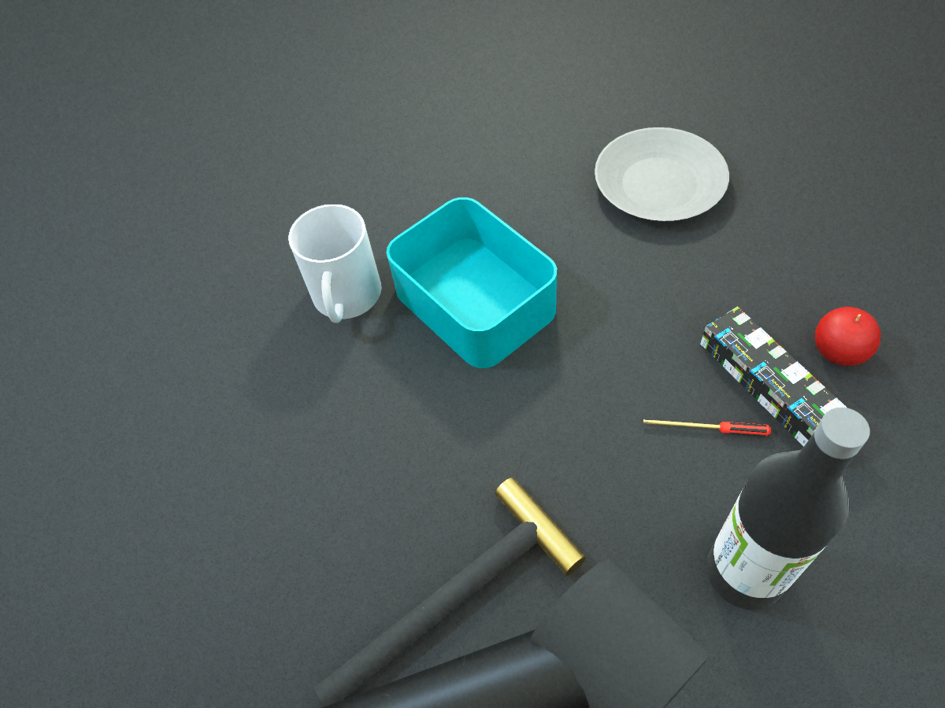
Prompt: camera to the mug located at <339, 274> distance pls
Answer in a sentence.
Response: The camera sees the mug located at <339, 274> at a depth of 902 mm.

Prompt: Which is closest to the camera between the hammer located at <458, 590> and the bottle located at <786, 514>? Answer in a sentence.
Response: Comparing how far the hammer located at <458, 590> and the bottle located at <786, 514> are from the camera, the nearer is the bottle.

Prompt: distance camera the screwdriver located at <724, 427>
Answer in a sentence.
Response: From the viewpoint of this photo, the screwdriver located at <724, 427> is 839 mm away.

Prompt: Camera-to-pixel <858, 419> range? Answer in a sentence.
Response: From the viewpoint of this photo, pixel <858, 419> is 517 mm away.

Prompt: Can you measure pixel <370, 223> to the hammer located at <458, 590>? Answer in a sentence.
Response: Taking depth into account, pixel <370, 223> and the hammer located at <458, 590> are 524 mm apart.

